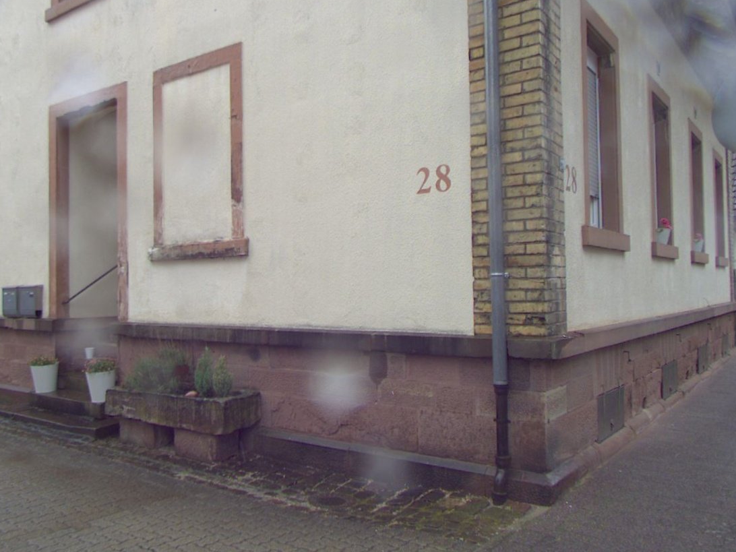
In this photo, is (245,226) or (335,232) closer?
(335,232)

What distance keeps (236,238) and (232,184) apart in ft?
1.78

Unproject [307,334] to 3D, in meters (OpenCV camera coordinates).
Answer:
(-0.55, 0.50, 5.95)

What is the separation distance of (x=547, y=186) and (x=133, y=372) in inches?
163

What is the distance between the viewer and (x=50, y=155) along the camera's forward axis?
8271 millimetres

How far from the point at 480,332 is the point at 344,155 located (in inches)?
74.7

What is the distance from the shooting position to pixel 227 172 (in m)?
6.61

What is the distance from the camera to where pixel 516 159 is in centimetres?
508

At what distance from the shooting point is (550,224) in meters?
4.98

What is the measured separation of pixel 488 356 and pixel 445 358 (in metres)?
0.35

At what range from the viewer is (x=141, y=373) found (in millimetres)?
6373

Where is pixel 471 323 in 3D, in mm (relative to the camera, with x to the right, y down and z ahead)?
(757, 347, 5273)

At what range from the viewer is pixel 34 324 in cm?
833

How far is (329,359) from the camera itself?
19.4ft

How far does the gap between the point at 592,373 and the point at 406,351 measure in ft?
5.05

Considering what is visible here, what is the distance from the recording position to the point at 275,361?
6181mm

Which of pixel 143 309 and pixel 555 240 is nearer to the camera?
pixel 555 240

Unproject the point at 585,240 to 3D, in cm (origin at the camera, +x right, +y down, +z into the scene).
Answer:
(173, -28, 583)

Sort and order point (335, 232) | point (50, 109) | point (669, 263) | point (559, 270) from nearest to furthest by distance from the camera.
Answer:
point (559, 270) < point (335, 232) < point (50, 109) < point (669, 263)

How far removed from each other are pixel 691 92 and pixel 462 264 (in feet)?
23.5

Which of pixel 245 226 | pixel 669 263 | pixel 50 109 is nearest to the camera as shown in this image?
pixel 245 226

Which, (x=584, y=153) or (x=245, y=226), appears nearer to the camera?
(x=584, y=153)

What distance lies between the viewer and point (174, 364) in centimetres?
643
